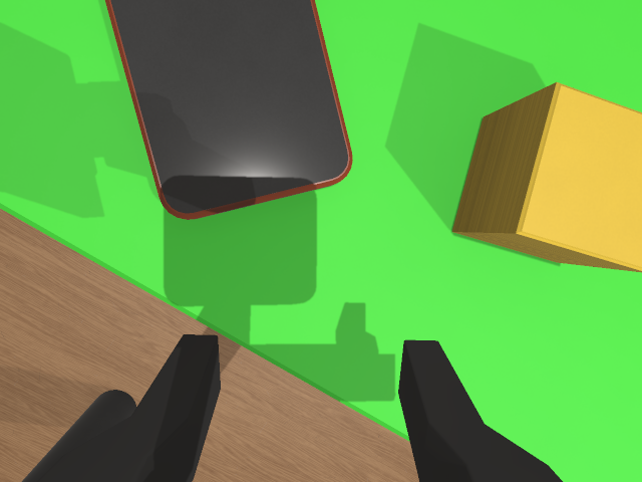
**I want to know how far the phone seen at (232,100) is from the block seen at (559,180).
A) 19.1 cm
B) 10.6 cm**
B

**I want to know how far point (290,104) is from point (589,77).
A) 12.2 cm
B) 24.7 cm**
A

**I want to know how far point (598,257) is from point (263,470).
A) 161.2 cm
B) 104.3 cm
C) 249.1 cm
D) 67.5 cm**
B

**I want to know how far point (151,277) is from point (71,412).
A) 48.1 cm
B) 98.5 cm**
B

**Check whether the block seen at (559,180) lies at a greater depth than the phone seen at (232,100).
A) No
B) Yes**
A

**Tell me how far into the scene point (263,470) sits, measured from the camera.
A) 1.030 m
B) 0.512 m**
A

